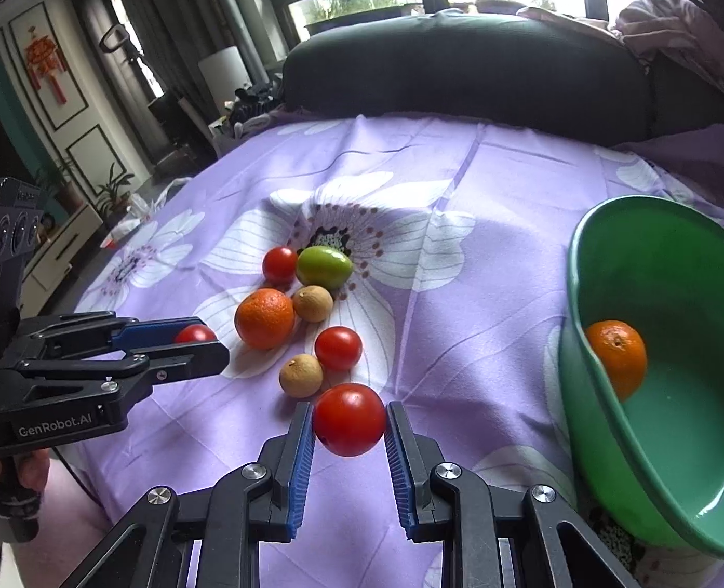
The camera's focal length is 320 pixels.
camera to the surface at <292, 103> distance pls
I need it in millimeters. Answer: The camera sees the surface at <292, 103> at a depth of 640 millimeters.
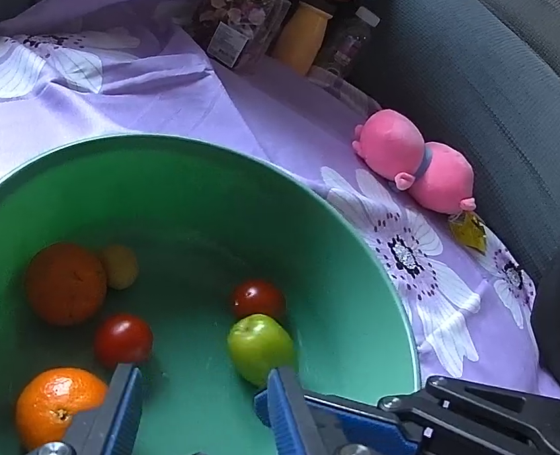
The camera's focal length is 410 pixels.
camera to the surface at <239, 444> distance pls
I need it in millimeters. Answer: The camera sees the surface at <239, 444> at a depth of 185 millimeters.
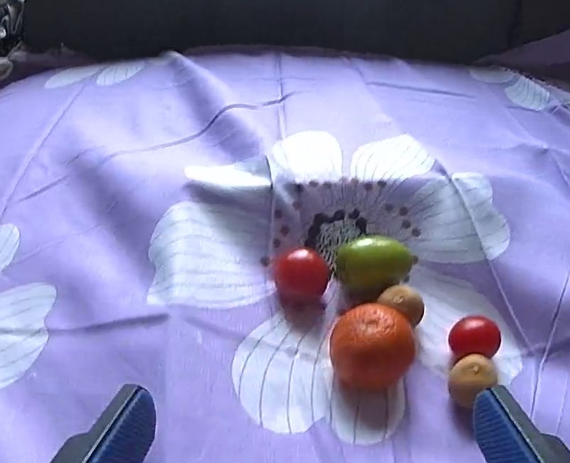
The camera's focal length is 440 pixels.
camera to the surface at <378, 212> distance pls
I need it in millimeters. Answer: The camera sees the surface at <378, 212> at a depth of 279 millimeters.
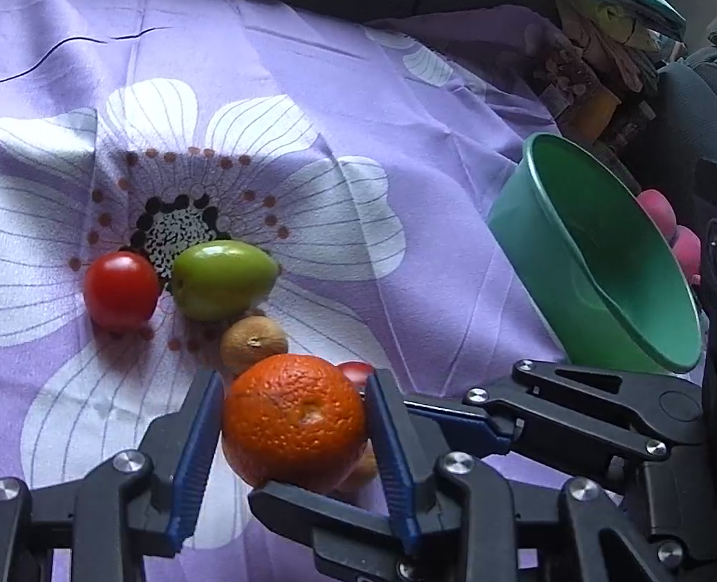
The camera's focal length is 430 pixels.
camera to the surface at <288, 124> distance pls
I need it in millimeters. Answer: The camera sees the surface at <288, 124> at a depth of 233 millimeters.
